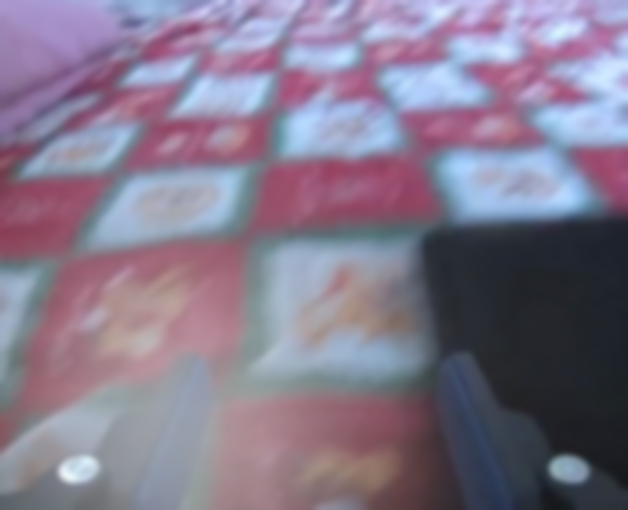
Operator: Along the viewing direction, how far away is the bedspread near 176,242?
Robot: Around 0.262 meters.
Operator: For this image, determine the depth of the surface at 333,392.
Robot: It's about 0.190 meters away.
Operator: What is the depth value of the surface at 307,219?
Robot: Approximately 0.273 meters.
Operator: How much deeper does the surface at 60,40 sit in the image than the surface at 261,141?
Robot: About 0.133 meters further away.
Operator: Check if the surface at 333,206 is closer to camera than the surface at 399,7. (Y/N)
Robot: Y
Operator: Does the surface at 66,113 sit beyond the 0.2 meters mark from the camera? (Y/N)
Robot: Y
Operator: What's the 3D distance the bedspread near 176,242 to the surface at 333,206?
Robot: roughly 0.083 meters
